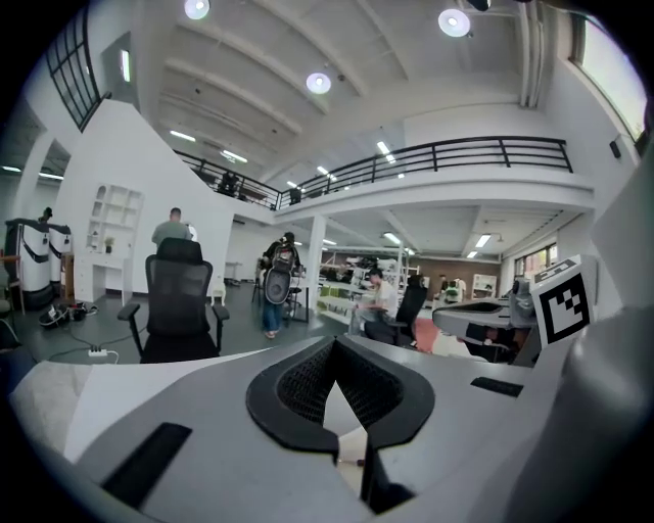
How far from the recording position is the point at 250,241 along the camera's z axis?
5295 mm

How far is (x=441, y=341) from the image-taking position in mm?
2710

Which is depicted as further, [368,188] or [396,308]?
[368,188]

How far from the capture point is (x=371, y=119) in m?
3.278

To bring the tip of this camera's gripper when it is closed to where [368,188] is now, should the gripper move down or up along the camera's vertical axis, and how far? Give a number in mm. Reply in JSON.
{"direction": "up", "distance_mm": 1417}

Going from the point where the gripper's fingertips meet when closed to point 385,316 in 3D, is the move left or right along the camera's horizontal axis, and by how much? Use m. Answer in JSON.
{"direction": "right", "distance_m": 0.717}

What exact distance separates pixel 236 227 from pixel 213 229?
7.864 feet

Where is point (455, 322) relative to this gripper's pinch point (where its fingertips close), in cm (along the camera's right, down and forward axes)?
(14.4, 2.3, 4.4)

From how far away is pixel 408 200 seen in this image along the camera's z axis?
2.306 m

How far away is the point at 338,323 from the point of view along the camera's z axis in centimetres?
314.9

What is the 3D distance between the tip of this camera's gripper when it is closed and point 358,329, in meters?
2.174

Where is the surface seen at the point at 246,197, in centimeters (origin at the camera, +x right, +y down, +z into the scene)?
(-288.4, -213.9, 463.9)

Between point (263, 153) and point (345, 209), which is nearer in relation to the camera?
point (345, 209)

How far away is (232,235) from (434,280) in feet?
24.807

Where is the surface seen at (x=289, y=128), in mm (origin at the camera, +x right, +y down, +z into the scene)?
(-1526, -4787, 4464)

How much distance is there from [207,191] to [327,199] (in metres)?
2.575

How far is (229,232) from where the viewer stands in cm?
295.5

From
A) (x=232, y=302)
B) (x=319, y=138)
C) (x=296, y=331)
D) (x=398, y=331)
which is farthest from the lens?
(x=319, y=138)

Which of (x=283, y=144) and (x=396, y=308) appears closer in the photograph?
(x=396, y=308)

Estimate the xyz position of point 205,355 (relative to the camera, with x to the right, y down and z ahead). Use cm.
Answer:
(-79.6, 60.4, 72.3)

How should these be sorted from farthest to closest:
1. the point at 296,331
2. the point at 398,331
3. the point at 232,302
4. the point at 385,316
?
the point at 232,302
the point at 296,331
the point at 385,316
the point at 398,331

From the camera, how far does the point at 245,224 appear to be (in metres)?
5.073

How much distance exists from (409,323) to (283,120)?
21.514 feet

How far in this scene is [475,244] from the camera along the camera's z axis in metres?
3.539

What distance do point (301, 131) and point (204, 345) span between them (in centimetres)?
670.5

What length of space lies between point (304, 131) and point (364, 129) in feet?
8.704

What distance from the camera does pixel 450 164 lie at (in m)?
2.022
